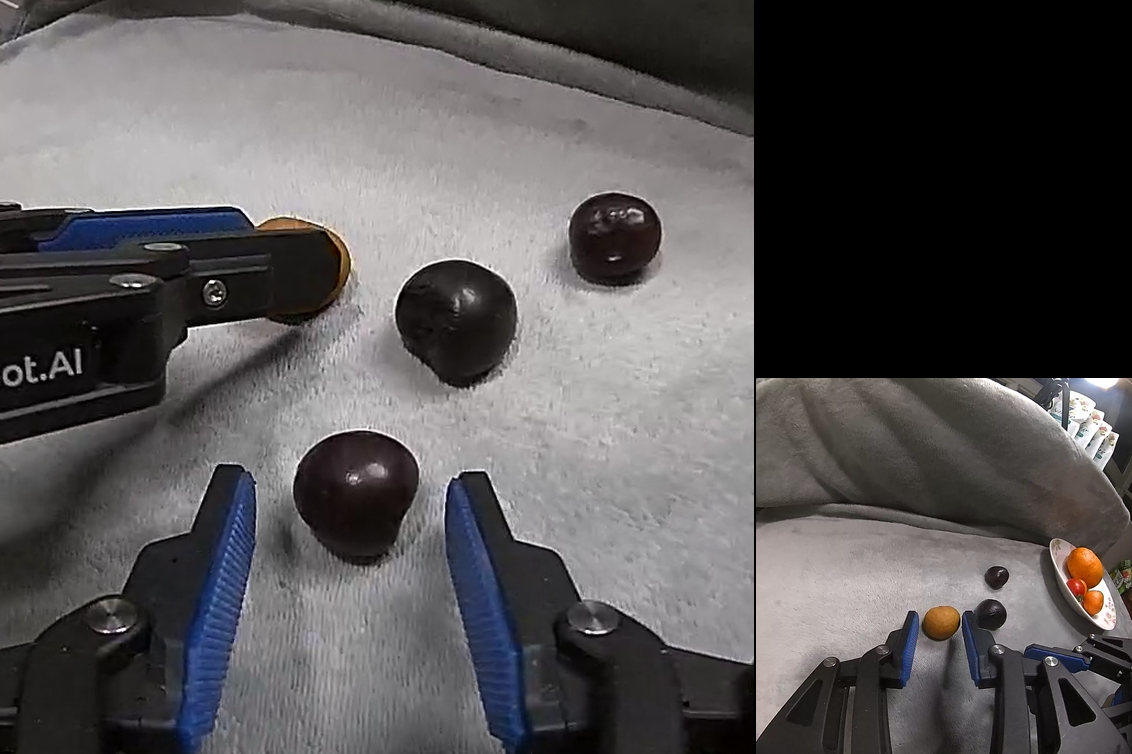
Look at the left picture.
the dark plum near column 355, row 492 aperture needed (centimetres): 2.3
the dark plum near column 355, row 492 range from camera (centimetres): 12.3
